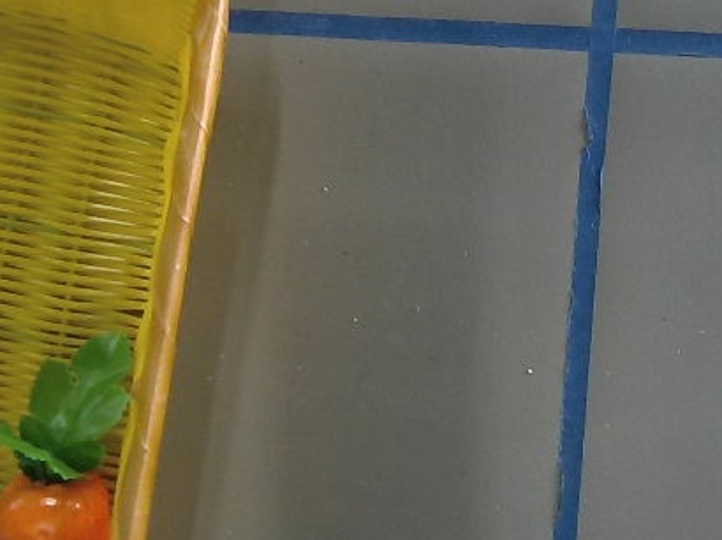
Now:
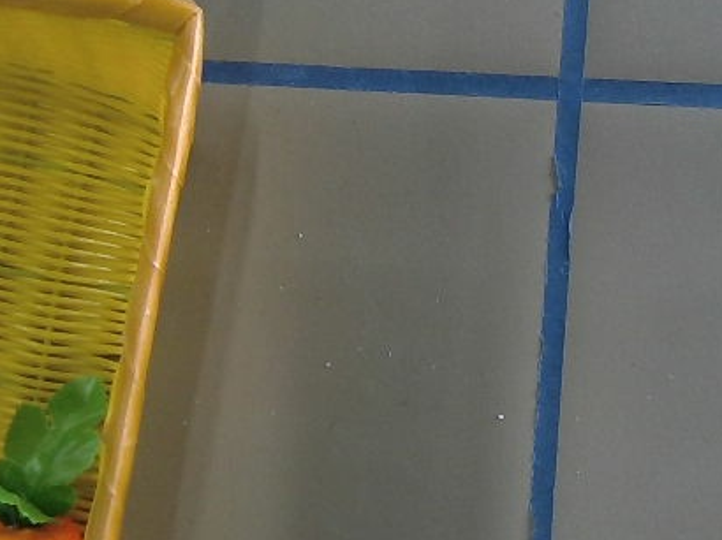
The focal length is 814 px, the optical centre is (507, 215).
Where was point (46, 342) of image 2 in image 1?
[67, 297]
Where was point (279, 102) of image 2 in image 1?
[301, 53]
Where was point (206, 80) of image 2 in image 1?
[232, 29]
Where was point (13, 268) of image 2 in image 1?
[30, 222]
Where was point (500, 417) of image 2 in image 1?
[530, 372]
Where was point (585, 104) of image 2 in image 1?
[617, 55]
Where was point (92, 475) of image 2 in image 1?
[119, 431]
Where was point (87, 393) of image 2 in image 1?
[111, 349]
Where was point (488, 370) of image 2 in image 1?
[517, 325]
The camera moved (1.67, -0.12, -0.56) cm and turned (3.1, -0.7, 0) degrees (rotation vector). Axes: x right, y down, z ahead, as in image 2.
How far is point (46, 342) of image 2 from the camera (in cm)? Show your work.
In image 1: (67, 297)
Lens distortion: small
With the camera's turn undone = (67, 297) rotated by (-3.1, 0.7, 0) degrees = (77, 341)
Disparity in x = 77 − 46 = 31 px
Pixels from centre = 77 − 507 = -430 px
Depth = (focal length × move right − pixels from centre × move ahead) ÷ disparity = (814 × 1.67 − (-430) × (-0.56)) ÷ 31 = (1359.38 − 240.8) ÷ 31 = 1118.58 ÷ 31 = 36.1 cm
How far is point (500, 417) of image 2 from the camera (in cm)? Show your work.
In image 1: (530, 372)
Lens distortion: small
With the camera's turn undone = (530, 372) rotated by (-3.1, 0.7, 0) degrees = (540, 418)
Disparity in x = 540 − 500 = 40 px
Pixels from centre = 540 − 507 = 33 px
Depth = (focal length × move right − pixels from centre × move ahead) ÷ disparity = (814 × 1.67 − 33 × (-0.56)) ÷ 40 = (1359.38 − (-18.48)) ÷ 40 = 1377.86 ÷ 40 = 34.4 cm
